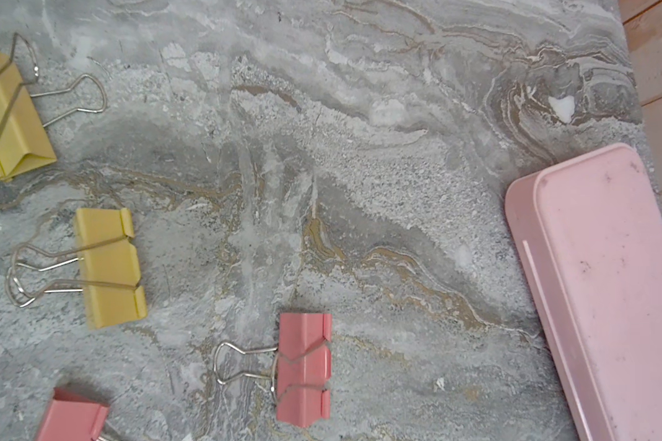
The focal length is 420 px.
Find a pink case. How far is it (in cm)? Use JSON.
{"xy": [657, 435], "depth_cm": 23.9}
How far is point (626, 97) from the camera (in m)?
0.301
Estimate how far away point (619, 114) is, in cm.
29.8
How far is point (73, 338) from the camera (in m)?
0.199
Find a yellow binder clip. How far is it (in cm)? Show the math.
Position in the image: (108, 285)
Edges: (6, 282), (138, 259)
Apparent span = sqrt((138 - 6)^2 + (282 - 259)^2) = 134 px
Actual span: about 6.1 cm
Depth = focal length * actual span / apparent span = 420 * 6.1 / 134 = 19.1 cm
